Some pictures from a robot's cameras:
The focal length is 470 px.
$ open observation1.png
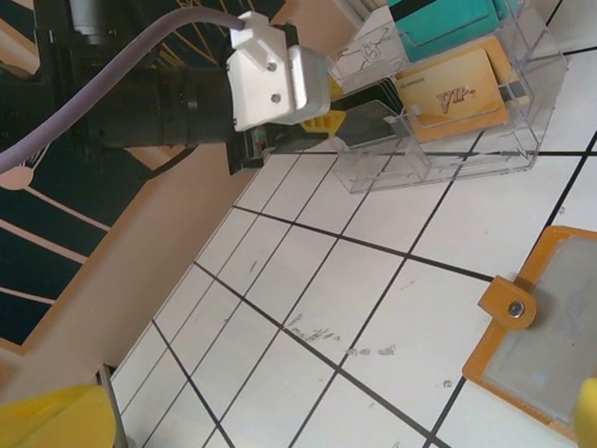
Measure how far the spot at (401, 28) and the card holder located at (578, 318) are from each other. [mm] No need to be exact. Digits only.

262

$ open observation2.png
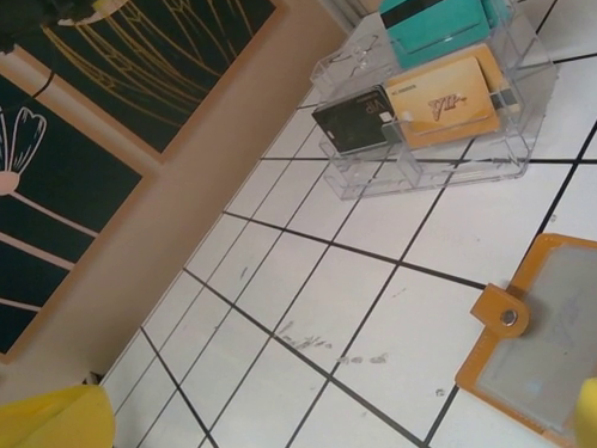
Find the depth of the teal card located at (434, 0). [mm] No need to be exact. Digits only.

338

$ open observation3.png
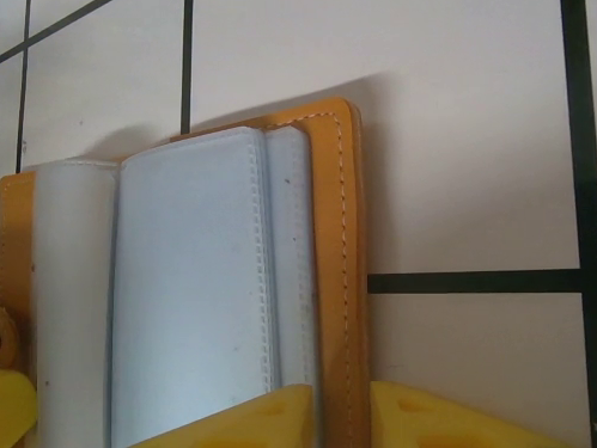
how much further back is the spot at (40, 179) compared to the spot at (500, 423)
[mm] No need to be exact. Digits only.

74

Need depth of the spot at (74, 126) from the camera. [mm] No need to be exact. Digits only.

174

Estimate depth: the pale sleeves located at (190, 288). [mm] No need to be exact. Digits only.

111

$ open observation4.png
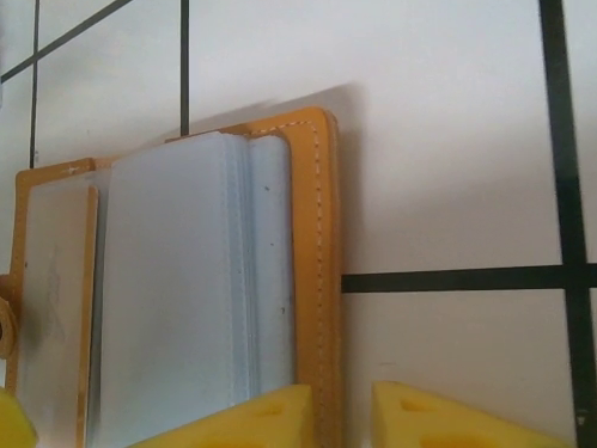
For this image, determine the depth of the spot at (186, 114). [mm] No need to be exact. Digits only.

142

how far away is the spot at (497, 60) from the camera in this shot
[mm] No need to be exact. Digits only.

85

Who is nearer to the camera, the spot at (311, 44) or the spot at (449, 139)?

spot at (449, 139)

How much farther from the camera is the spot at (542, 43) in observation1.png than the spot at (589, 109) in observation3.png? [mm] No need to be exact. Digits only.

260

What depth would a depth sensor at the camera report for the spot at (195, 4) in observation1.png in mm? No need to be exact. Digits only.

718

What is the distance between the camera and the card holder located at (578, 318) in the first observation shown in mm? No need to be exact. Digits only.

222

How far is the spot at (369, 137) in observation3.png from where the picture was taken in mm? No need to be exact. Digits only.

101

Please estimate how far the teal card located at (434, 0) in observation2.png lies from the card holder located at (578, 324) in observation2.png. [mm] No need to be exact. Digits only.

245

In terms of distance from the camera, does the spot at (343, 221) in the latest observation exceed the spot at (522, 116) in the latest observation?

Yes.

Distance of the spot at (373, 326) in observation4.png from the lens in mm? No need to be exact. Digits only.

96

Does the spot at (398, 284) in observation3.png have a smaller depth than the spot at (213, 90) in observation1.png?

Yes.

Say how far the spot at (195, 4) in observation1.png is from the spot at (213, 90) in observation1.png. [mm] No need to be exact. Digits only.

452

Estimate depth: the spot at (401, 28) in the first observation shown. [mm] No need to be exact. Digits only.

377

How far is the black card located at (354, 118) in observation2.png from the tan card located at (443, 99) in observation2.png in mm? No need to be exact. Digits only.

95

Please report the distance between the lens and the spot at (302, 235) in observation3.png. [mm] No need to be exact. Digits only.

96

